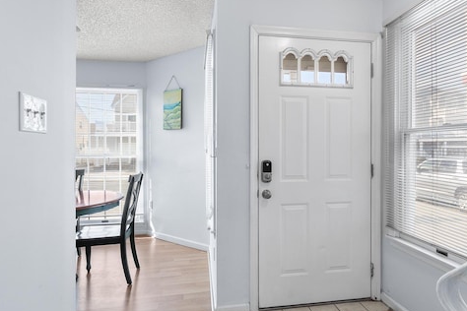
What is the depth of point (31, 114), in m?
0.999
